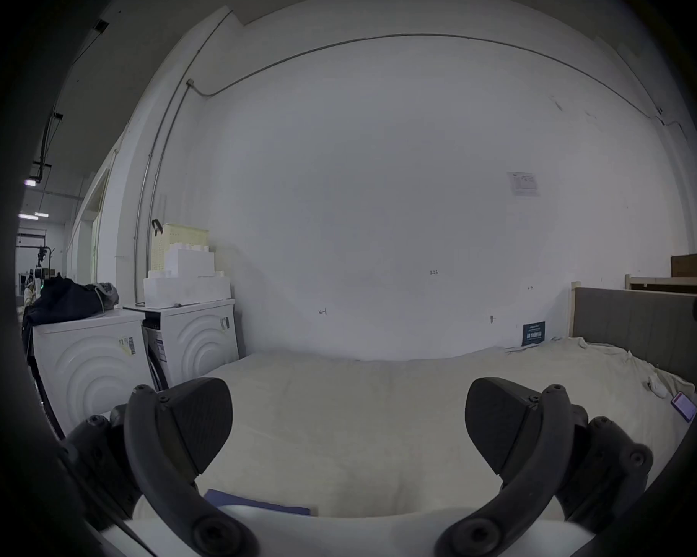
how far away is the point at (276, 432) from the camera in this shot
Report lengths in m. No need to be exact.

0.51 m

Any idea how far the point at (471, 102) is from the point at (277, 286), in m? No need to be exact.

1.87 m

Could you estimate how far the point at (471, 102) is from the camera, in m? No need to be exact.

1.01 m

